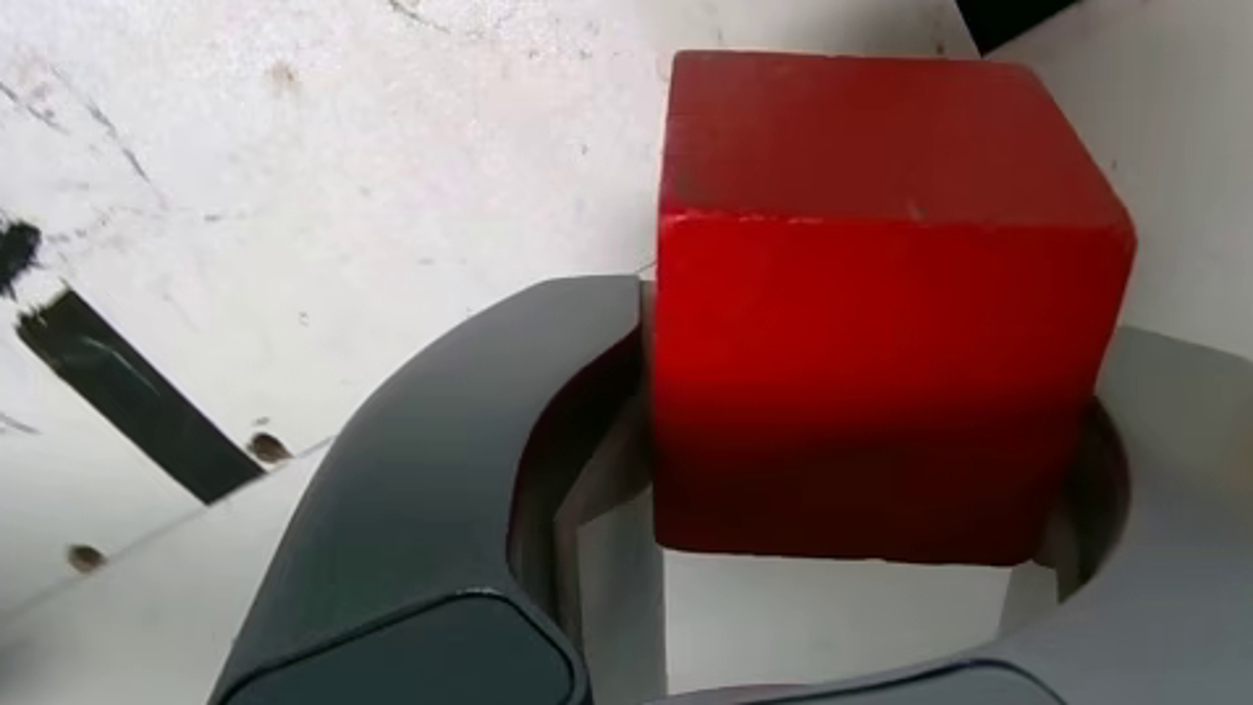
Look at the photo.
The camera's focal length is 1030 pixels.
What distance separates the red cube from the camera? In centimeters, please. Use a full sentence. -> By my estimate, the red cube is 8.6 centimeters from the camera.
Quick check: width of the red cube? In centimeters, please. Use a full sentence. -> The true width of the red cube is 3.9 centimeters.
